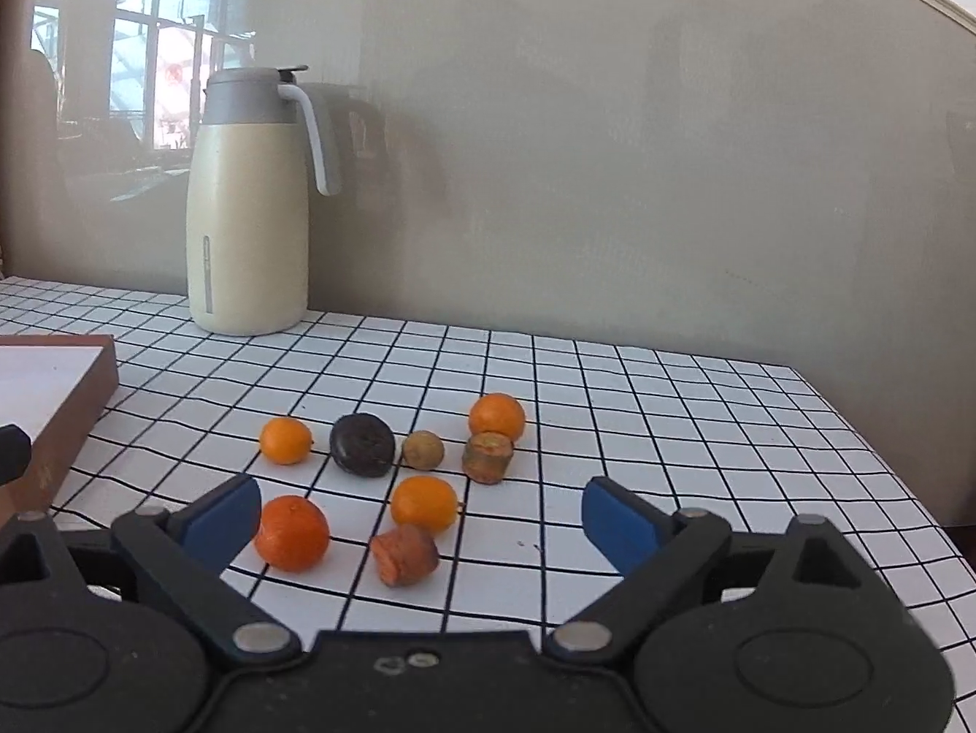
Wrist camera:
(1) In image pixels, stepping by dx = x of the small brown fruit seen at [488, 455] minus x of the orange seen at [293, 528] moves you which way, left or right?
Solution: Right
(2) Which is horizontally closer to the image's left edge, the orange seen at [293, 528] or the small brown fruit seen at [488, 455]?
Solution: The orange
